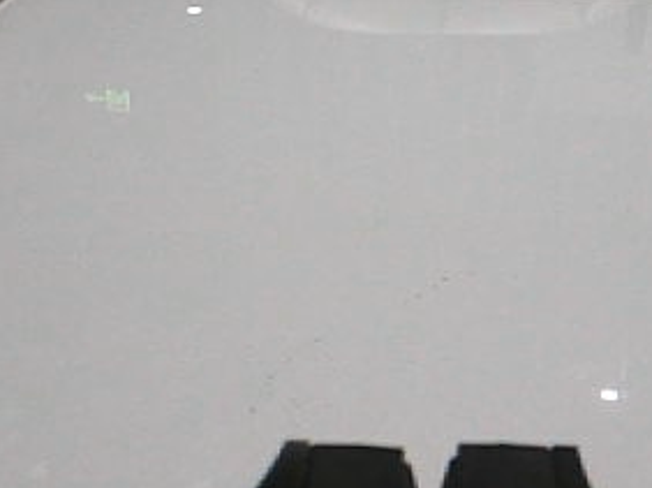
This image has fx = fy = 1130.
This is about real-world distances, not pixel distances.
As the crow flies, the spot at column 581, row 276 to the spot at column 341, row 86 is twenty-five centimetres.
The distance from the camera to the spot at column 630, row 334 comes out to forty-four centimetres.
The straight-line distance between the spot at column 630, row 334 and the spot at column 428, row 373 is nine centimetres.
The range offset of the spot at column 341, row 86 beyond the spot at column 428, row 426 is twenty-nine centimetres.
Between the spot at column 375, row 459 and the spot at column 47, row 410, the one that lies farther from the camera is the spot at column 47, row 410.
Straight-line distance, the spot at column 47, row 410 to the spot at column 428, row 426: thirteen centimetres.
